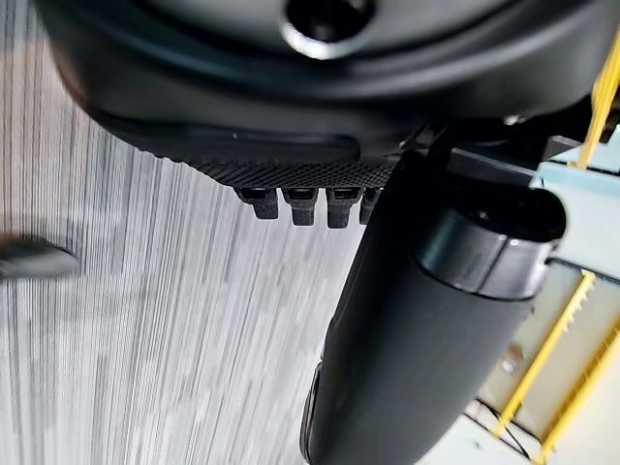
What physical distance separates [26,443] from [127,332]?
0.984 feet

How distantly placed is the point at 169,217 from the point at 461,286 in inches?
27.42

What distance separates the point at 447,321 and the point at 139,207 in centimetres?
66.9

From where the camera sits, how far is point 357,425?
6.6 cm

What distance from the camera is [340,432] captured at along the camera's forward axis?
2.68 inches

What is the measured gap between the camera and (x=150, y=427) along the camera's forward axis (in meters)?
0.867

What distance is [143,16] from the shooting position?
40mm

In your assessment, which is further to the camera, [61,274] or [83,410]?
[83,410]

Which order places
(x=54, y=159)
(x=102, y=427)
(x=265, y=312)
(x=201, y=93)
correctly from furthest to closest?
(x=265, y=312)
(x=102, y=427)
(x=54, y=159)
(x=201, y=93)

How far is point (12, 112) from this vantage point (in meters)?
0.402

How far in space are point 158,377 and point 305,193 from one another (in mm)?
893

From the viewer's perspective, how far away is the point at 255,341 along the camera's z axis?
1.074 meters

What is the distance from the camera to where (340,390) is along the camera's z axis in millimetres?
65

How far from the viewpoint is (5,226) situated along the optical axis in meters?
0.448

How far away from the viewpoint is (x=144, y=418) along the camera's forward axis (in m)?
0.835

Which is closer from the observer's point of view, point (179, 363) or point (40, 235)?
point (40, 235)

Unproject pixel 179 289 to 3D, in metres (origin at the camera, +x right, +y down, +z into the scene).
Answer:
(-0.365, 0.114, 0.739)

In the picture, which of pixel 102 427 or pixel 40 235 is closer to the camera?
pixel 40 235

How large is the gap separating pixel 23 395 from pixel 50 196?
1.373ft

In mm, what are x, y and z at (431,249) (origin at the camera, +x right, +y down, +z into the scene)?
(18, 1, 50)

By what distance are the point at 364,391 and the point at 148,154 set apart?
0.635 meters

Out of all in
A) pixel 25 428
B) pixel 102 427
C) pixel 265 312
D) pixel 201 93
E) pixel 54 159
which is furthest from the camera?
pixel 265 312

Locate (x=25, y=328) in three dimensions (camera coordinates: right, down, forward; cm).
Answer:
(-54.7, 15.5, 52.7)
